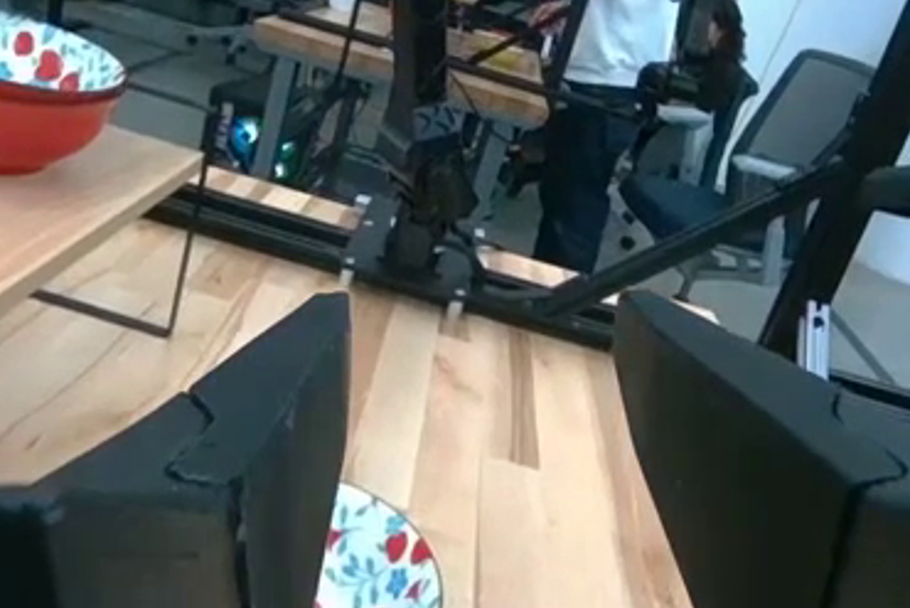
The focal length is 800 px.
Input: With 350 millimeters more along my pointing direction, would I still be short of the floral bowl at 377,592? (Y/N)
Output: N
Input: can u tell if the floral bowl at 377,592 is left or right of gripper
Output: left
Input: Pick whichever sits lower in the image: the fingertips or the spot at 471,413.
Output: the spot at 471,413
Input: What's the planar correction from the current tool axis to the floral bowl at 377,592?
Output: left 31 millimeters, then down 260 millimeters
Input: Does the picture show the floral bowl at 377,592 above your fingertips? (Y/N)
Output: N
